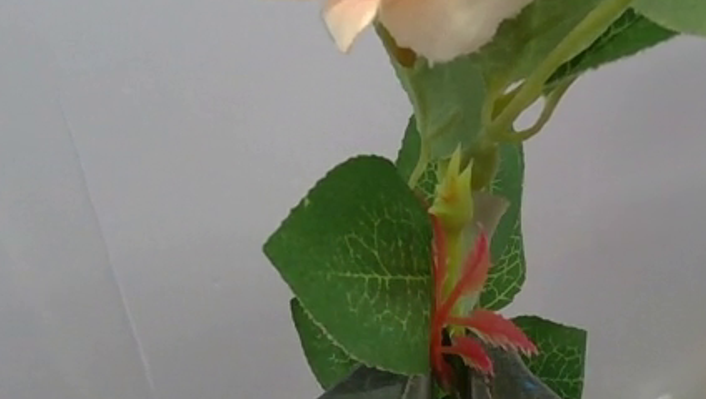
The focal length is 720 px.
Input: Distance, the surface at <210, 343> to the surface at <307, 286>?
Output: approximately 33.6 centimeters
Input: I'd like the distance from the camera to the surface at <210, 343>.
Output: approximately 42.0 centimeters
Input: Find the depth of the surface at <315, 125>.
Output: approximately 37.1 centimeters
